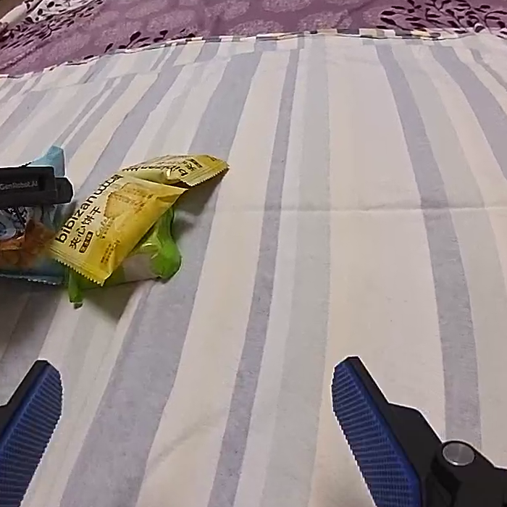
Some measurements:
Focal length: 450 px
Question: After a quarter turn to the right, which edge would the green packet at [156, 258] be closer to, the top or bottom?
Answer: top

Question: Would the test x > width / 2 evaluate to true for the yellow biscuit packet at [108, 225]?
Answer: no

